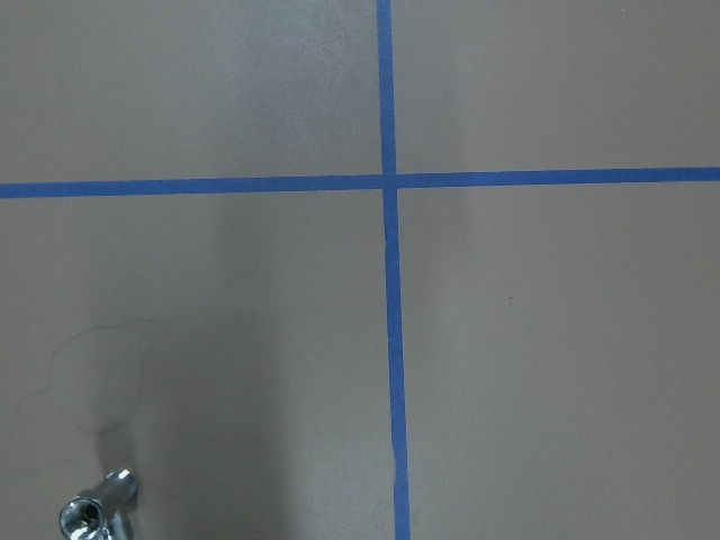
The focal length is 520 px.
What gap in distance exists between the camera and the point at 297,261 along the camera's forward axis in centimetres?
35.4

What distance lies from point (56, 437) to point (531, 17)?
17.11 inches

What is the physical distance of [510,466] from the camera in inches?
13.92

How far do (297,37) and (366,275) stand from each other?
173mm

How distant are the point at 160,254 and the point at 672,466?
38.1cm

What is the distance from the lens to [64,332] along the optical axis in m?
0.343

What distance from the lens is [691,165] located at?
372 millimetres

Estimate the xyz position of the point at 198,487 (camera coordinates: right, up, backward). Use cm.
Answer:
(-10.7, -14.5, -34.2)

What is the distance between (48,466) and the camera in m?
0.337

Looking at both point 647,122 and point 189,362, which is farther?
point 647,122

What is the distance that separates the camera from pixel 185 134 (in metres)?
0.354

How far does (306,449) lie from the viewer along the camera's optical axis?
34.7 cm

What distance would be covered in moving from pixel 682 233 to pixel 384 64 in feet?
0.798

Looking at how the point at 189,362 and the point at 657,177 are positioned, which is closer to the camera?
the point at 189,362

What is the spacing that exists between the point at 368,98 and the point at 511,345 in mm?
198

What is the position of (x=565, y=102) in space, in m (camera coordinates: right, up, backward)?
(0.146, 0.118, -0.370)

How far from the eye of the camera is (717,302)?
0.368 m

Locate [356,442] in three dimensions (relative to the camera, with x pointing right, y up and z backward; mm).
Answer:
(-3, -117, -349)

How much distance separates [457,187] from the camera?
0.362 m

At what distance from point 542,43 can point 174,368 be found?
34.2 centimetres

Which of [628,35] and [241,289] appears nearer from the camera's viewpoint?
[241,289]
